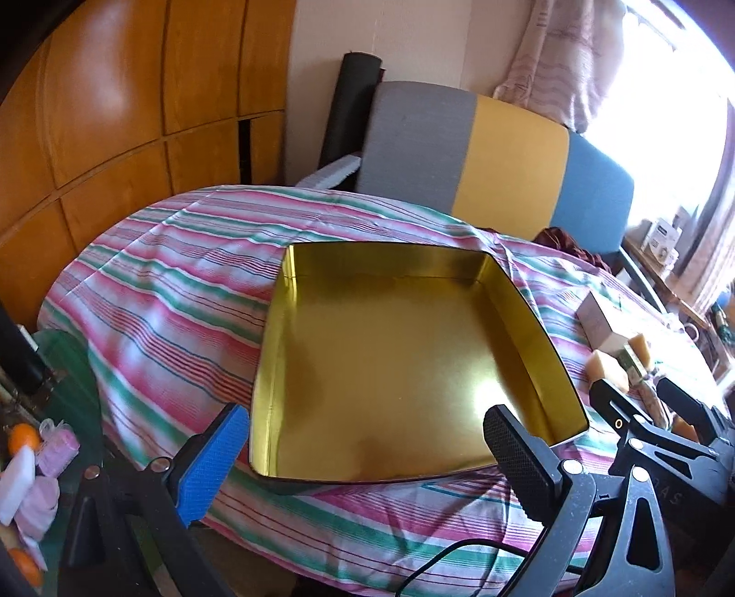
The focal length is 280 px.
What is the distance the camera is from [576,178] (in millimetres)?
733

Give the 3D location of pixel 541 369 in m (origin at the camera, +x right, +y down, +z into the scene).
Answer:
(0.188, 0.052, 0.257)

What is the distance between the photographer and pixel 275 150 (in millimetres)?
1138

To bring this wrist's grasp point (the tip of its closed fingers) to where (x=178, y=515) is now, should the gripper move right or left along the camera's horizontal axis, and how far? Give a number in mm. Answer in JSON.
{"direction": "left", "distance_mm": 45}

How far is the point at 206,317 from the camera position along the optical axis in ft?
0.980

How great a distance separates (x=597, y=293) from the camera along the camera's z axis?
43.5cm

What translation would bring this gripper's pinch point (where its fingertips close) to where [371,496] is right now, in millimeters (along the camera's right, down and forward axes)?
(5, 97, 53)

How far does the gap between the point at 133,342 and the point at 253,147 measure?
1056 mm

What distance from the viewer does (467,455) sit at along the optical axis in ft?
0.707

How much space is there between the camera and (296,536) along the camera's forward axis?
157 mm

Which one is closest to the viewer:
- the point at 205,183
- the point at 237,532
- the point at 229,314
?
the point at 237,532

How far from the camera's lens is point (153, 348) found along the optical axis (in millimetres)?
254

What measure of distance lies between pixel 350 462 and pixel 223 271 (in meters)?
0.306

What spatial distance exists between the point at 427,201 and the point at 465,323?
778 millimetres

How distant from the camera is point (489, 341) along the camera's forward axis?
313 millimetres

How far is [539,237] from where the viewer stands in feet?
2.245

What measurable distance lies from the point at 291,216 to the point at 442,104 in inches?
30.27

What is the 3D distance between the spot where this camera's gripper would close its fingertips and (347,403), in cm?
12.0

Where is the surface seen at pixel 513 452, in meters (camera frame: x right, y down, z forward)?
(0.051, 0.045, 0.080)

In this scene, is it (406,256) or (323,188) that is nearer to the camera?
(406,256)

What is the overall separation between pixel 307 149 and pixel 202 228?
40.73 inches

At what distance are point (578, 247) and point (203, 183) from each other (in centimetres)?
126.6

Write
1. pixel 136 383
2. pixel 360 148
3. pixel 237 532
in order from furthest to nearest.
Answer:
pixel 360 148 → pixel 136 383 → pixel 237 532

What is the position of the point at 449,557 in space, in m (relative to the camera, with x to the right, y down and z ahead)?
(0.063, 0.176, 0.148)

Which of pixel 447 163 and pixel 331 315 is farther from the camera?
pixel 447 163

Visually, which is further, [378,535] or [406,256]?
[406,256]

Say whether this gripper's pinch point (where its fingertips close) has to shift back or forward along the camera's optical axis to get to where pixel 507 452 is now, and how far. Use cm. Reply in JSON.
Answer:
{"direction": "back", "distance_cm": 4.6}
